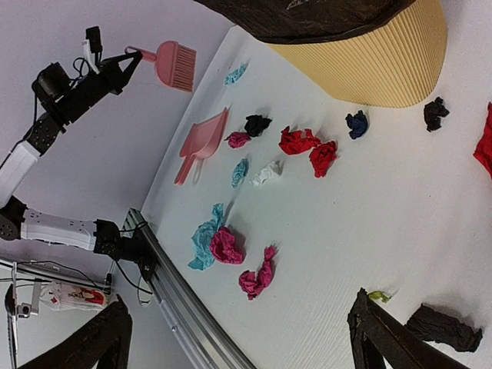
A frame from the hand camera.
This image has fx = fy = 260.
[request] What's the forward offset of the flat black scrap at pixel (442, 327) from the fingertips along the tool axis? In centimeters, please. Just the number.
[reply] 3.3
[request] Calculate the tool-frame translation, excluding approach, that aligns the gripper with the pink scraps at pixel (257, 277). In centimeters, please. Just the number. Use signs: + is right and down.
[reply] [2.9, 20.1]
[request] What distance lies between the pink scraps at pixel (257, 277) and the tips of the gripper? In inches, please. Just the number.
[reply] 11.6
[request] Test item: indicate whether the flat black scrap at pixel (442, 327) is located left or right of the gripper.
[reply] right
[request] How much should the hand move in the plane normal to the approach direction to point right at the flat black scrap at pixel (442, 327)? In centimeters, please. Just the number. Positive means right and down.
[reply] [19.0, 10.8]
